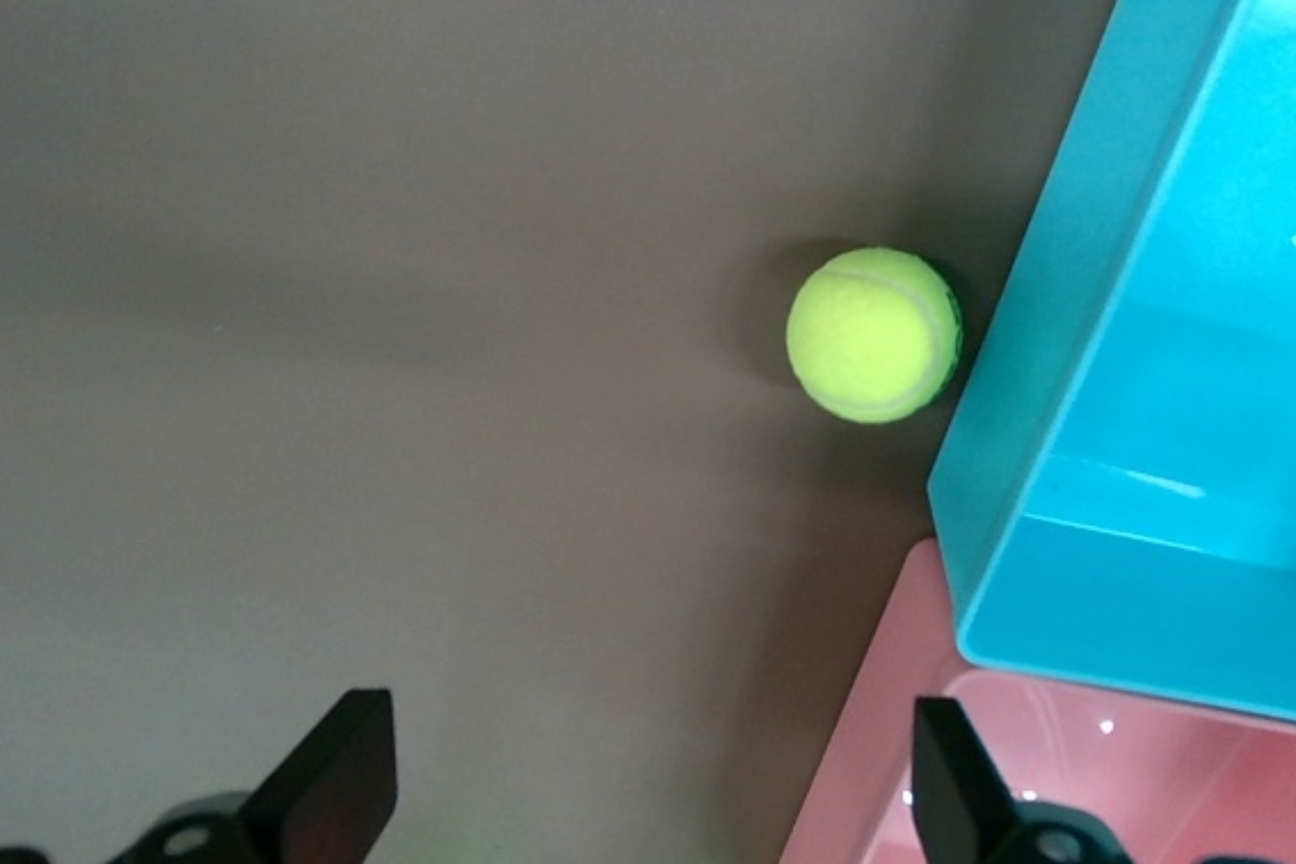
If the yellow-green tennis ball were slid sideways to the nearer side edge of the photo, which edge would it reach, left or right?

Right

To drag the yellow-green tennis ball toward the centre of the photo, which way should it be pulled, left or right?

Left

